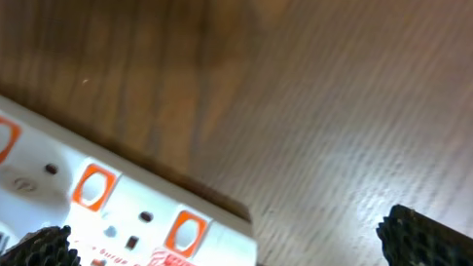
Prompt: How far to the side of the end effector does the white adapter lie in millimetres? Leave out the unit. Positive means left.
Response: 97

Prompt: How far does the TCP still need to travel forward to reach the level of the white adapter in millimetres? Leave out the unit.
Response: 51

